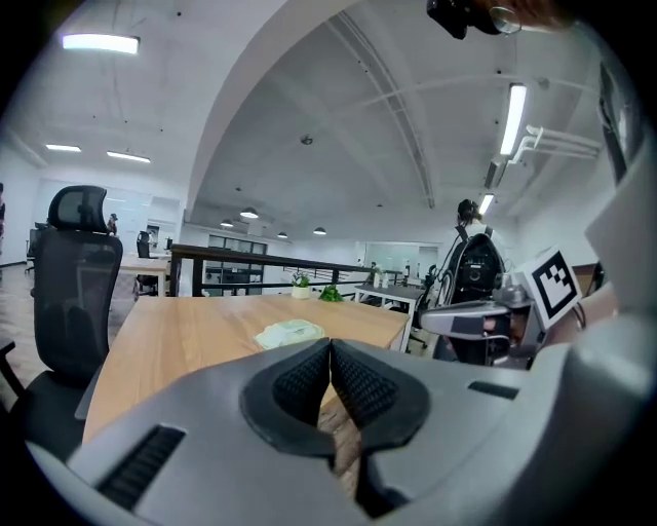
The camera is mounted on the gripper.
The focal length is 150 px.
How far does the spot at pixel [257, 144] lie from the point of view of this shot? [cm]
272.9
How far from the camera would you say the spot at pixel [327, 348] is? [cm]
10.1
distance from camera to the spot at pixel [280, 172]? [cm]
379.3
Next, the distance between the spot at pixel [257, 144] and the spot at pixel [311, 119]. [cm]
137.7
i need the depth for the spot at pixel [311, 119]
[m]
2.157
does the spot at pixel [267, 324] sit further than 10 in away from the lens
Yep
